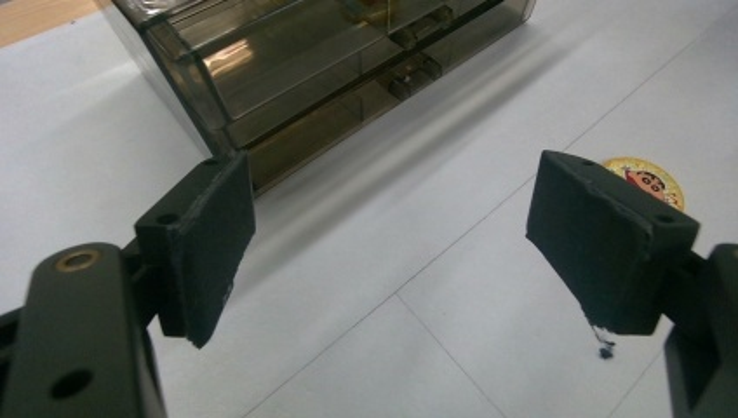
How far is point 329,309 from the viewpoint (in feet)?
0.554

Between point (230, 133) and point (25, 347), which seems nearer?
point (25, 347)

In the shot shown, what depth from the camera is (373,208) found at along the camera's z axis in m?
0.194

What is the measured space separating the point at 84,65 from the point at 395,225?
23.4 cm

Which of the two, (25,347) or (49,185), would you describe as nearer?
(25,347)

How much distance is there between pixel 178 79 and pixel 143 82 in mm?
151

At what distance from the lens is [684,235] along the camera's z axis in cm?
6.9

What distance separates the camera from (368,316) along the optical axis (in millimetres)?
167

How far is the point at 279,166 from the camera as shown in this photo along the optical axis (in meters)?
0.192

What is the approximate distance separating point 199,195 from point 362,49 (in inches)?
4.88

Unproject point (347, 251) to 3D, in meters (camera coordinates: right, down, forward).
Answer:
(-0.010, 0.021, 0.182)

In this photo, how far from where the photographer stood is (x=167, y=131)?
0.220 meters

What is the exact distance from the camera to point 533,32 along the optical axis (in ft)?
0.857

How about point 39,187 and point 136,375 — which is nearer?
point 136,375

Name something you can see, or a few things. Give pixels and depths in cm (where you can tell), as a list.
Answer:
- badge (646, 182)
- drawer box (331, 70): 17.1 cm

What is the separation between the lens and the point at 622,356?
0.159 meters

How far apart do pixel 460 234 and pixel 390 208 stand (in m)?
0.037

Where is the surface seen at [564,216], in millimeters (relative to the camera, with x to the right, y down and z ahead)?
(47, 2, 90)
